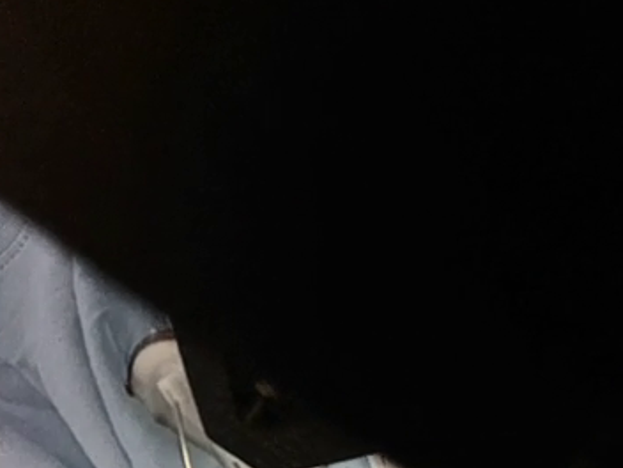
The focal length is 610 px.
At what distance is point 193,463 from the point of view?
5.49 inches

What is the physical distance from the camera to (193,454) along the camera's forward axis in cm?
14.0

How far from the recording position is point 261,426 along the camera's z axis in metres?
0.091

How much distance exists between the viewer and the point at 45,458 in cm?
15.1

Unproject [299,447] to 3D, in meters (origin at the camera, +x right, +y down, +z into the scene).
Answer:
(-0.002, 0.033, 0.090)

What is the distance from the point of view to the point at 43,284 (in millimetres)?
175

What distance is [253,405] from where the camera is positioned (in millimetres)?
92

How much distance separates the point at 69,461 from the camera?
15.1cm

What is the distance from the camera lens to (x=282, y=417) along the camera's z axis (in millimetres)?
88

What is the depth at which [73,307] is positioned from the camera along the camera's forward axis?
17.0 cm
